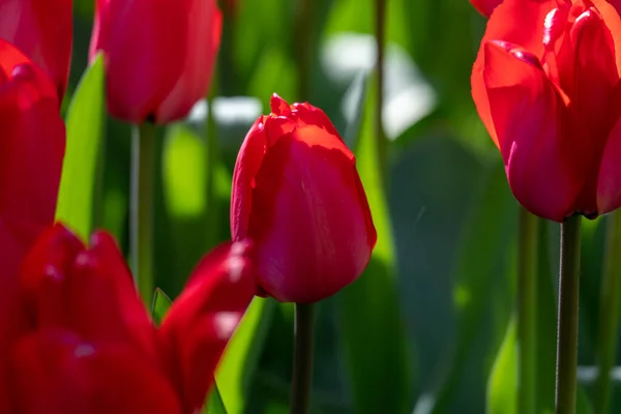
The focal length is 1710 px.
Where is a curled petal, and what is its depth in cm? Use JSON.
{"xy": [531, 134], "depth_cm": 49.6}
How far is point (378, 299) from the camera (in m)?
0.732
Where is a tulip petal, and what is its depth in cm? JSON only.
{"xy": [587, 97], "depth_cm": 49.3}
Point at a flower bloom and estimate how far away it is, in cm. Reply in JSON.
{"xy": [301, 204], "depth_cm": 48.7}
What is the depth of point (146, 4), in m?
0.600
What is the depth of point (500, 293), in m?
0.766
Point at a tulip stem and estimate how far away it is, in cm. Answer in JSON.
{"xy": [142, 209], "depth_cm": 62.6}
